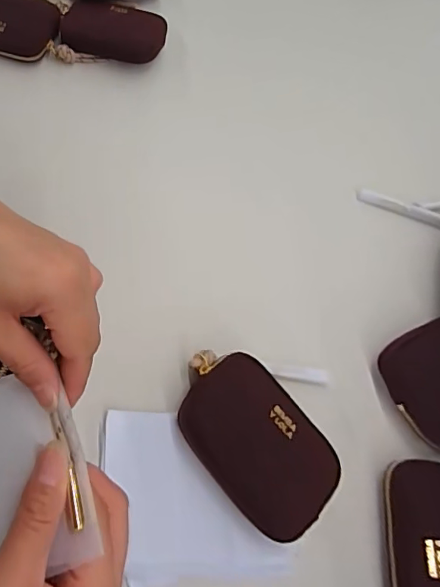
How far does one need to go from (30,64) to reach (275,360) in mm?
396

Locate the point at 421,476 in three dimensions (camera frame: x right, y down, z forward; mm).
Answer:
(137, 121, 417)

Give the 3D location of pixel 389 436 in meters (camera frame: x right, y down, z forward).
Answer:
(0.120, 0.098, 0.425)

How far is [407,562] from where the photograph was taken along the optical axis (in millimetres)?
398

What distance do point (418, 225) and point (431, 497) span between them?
23.1cm

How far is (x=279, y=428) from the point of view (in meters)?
0.382

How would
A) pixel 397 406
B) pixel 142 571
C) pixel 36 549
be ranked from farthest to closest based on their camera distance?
pixel 397 406 → pixel 142 571 → pixel 36 549

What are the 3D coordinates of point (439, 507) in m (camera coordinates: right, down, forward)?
(0.143, 0.138, 0.408)

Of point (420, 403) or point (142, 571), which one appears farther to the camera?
point (420, 403)

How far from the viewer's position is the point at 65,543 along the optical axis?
22.8cm

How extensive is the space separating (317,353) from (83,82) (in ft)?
1.187

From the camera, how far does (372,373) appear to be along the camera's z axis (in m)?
0.437

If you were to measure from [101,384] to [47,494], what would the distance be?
15.7 centimetres

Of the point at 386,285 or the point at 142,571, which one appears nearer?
the point at 142,571

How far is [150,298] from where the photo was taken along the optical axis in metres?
0.412

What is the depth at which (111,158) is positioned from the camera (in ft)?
1.436

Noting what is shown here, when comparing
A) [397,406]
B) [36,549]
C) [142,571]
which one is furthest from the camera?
[397,406]

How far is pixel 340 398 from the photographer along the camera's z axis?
0.427m

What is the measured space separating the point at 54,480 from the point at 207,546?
0.180 m

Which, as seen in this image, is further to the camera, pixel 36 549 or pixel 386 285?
pixel 386 285

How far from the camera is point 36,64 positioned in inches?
16.86

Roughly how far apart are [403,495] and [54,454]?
0.279 meters

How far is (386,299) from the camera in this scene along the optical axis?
0.461 metres
